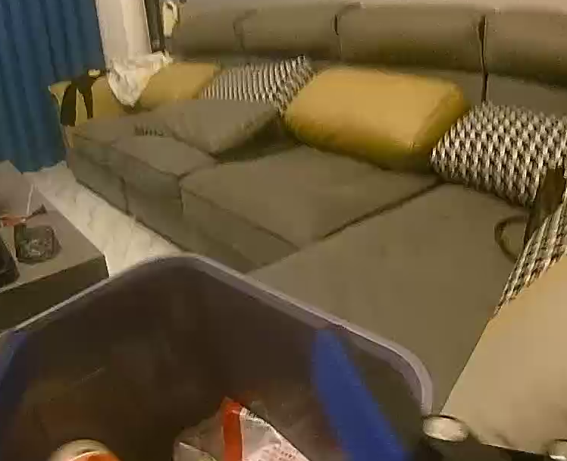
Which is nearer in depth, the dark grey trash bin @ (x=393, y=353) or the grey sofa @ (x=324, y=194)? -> the dark grey trash bin
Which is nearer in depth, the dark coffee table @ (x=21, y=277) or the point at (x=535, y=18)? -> the dark coffee table @ (x=21, y=277)
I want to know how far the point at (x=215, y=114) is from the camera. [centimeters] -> approx. 174.8 centimeters
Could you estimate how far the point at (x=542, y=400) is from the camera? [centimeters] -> approx. 30.8 centimeters
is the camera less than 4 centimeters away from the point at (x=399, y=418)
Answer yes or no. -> no
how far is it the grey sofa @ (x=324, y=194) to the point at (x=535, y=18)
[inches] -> approx. 35.6 inches
